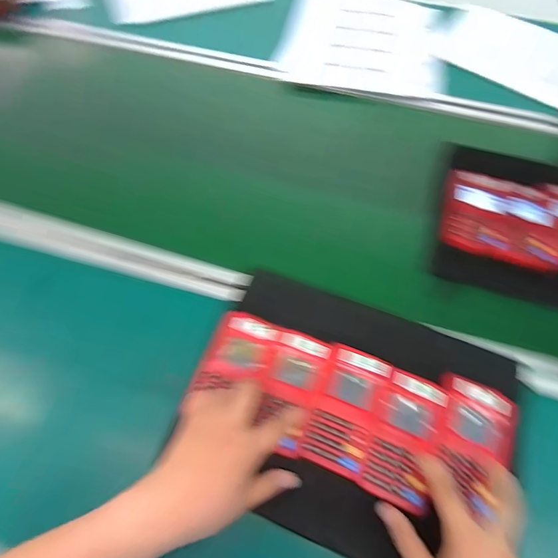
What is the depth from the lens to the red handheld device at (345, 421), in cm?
38.3
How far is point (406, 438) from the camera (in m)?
0.36
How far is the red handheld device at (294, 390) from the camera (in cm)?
39.2
